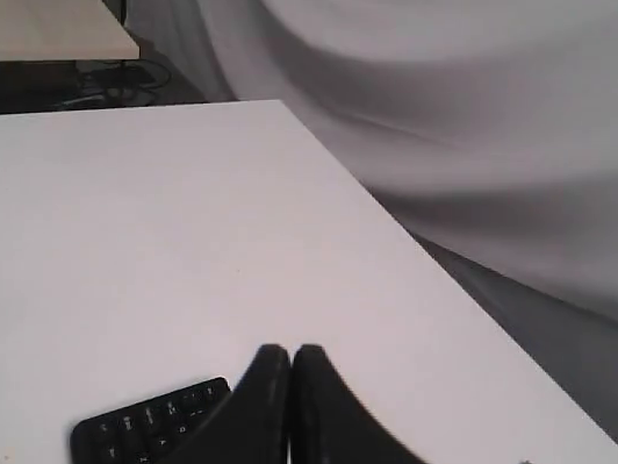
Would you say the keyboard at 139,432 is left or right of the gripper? Left, I think.
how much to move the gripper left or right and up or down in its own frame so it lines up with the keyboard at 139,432 Move 12.2 cm to the left and 24.2 cm down.
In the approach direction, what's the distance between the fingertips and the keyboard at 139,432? 31.3 cm along the approach axis.
